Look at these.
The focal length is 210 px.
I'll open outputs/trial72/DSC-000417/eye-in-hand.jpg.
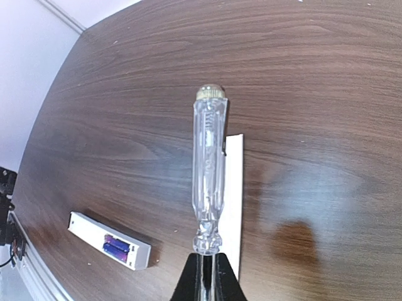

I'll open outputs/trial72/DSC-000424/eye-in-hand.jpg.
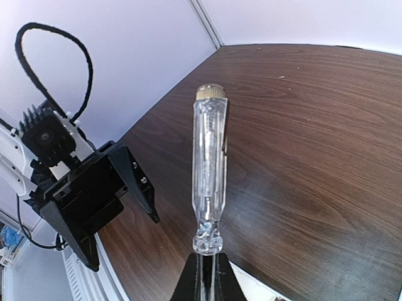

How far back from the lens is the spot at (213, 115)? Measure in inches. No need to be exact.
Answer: Roughly 3 inches.
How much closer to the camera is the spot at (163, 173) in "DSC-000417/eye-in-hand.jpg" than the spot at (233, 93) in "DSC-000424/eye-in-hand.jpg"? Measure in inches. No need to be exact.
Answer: 10 inches.
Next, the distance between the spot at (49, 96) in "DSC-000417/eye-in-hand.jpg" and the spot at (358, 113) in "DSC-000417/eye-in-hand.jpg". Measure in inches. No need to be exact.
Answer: Roughly 31 inches.
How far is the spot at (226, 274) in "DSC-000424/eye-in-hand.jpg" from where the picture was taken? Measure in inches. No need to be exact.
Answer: Roughly 3 inches.
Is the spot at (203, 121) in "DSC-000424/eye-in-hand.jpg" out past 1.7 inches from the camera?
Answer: Yes.
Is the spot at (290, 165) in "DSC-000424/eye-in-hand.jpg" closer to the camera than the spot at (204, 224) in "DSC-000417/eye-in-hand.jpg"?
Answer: No.
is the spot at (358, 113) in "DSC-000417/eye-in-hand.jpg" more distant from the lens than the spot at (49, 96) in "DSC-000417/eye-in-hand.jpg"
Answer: No.
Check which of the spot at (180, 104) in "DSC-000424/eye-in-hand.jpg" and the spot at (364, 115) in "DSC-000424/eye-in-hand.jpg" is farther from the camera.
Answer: The spot at (180, 104) in "DSC-000424/eye-in-hand.jpg".
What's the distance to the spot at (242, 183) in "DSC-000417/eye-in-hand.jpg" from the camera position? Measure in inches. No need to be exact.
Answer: Roughly 8 inches.
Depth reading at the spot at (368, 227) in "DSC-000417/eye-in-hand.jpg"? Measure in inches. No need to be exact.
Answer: Roughly 5 inches.
